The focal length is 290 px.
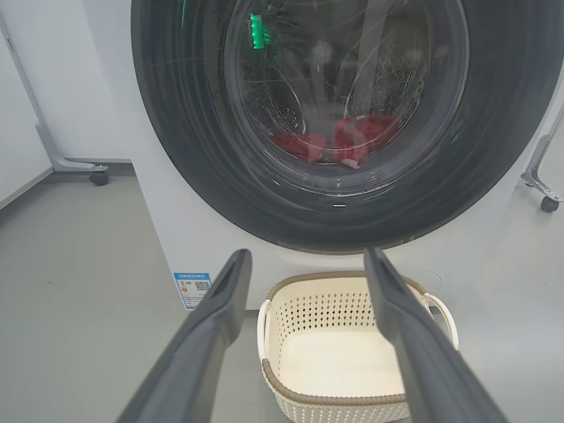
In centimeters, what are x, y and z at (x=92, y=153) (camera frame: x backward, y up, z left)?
(-105.9, 20.6, 67.5)

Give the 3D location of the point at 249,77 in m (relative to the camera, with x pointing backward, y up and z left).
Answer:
(-0.371, 0.171, 0.041)

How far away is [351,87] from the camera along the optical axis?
0.41 metres

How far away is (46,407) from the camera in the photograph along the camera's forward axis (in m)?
0.45

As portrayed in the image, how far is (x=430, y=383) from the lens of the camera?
0.182 ft

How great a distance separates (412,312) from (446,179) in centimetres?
34.7

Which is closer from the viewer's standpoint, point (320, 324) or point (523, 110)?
point (523, 110)

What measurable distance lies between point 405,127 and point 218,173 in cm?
27.1

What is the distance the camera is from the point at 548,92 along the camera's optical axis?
0.28 metres

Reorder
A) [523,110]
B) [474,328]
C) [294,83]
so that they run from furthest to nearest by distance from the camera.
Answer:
1. [474,328]
2. [294,83]
3. [523,110]

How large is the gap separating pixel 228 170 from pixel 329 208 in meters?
0.14

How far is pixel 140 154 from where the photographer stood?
0.38 metres

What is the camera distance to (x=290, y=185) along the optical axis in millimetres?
401

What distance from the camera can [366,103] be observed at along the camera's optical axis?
1.380 ft

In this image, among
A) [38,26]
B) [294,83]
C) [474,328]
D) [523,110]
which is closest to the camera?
[523,110]

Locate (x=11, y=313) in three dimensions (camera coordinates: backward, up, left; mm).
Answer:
(-603, -207, 551)

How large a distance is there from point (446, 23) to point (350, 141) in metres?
0.19

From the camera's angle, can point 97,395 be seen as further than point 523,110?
Yes

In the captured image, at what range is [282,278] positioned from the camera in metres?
0.51

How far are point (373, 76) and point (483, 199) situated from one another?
0.25 meters

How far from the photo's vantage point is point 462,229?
0.45 meters

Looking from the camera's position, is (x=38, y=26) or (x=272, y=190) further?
(x=38, y=26)

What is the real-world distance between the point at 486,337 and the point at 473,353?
0.05 metres
